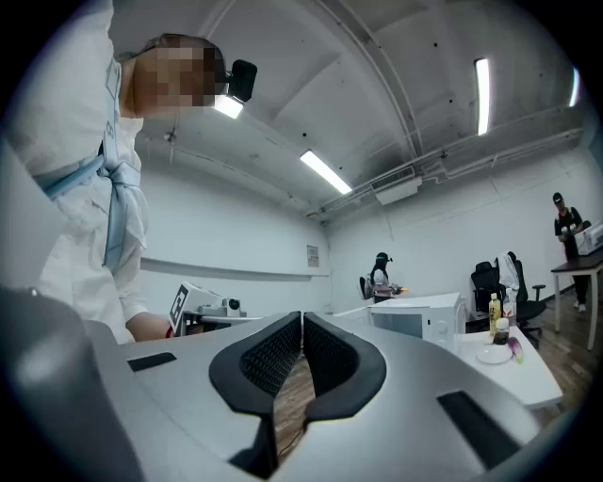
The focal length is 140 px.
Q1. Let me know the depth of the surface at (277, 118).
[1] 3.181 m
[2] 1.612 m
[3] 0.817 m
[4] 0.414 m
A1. [2]

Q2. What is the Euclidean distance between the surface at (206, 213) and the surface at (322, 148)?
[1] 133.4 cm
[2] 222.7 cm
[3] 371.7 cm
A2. [2]

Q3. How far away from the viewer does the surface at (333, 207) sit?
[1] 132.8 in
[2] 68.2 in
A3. [1]

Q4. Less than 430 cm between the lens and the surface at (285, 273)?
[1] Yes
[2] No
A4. [1]

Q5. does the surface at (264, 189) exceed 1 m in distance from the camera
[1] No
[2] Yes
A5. [2]

